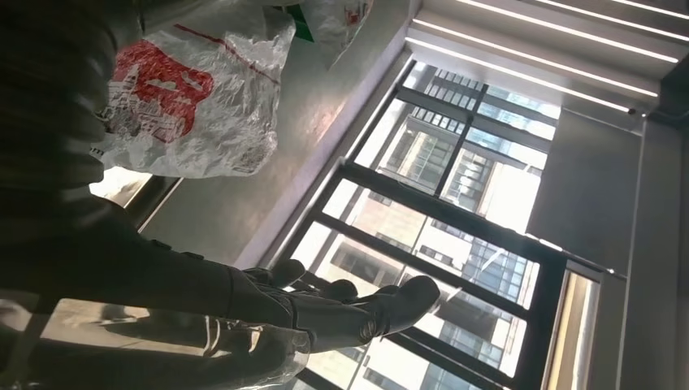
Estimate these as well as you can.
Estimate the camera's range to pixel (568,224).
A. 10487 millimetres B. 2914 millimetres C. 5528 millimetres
B. 2914 millimetres
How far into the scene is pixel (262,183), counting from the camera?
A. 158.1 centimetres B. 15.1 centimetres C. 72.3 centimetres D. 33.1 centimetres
C. 72.3 centimetres
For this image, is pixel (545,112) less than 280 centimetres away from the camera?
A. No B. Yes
A. No
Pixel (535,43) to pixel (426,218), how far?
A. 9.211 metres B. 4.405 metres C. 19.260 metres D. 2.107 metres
D. 2.107 metres
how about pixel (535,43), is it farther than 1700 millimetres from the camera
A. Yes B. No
A. Yes
